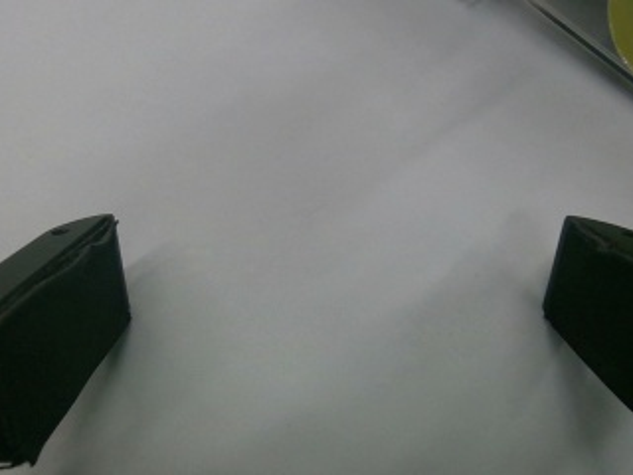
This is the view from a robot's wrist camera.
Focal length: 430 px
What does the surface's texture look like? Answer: Smooth and plain, with soft shadows
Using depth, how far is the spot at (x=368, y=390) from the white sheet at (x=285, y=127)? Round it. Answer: Approximately 3 inches.
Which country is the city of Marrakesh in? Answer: Marrakesh is in Morocco.
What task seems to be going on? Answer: The gripper is open over a mostly empty surface, but the exact task isn't clear.
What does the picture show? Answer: Two black gripper fingers are held open over a plain, pale surface, with part of a yellow-green object and a thin straight edge at the top right.
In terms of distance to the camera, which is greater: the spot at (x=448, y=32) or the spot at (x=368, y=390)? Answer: The more distant is the spot at (x=448, y=32).
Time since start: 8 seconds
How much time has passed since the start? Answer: 8 seconds have passed since the start.
